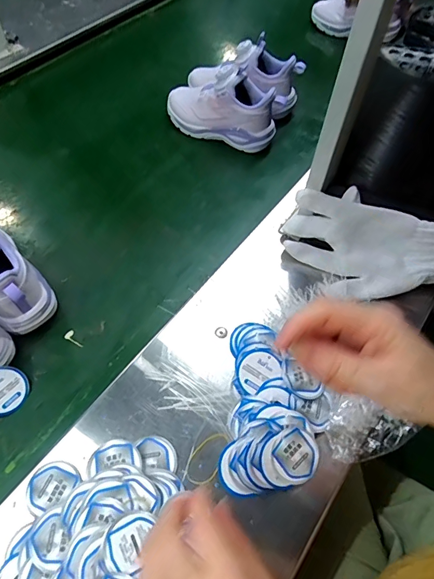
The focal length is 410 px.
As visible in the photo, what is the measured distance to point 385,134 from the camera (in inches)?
18.41

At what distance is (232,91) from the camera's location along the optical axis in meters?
0.621

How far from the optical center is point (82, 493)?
356 mm

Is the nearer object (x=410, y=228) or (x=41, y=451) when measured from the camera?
(x=41, y=451)

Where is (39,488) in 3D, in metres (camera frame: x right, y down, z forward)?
(-0.160, 0.179, 0.365)

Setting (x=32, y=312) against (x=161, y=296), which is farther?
(x=161, y=296)

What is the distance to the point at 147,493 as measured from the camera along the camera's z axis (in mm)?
358

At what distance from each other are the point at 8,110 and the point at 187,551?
0.724 m

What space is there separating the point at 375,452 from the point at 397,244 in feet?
0.774

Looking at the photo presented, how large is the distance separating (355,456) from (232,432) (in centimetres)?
11.6

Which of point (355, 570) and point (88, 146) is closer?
point (355, 570)

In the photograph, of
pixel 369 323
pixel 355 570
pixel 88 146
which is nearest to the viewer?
pixel 369 323

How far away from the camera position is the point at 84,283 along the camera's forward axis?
0.519 metres

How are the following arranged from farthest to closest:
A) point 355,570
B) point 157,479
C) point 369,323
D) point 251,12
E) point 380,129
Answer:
point 251,12 → point 380,129 → point 355,570 → point 157,479 → point 369,323

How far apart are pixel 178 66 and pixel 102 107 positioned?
0.177 metres

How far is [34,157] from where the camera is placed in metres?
0.641

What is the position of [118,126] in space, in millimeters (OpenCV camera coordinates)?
(-180, -297, 742)

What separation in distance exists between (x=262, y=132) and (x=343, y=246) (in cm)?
26.4

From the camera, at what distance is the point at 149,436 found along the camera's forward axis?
0.394m

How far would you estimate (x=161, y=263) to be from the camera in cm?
53.6

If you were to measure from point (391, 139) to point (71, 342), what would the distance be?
437 mm

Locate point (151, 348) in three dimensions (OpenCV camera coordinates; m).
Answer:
(-0.072, 0.064, 0.444)

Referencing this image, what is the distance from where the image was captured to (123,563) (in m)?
0.322
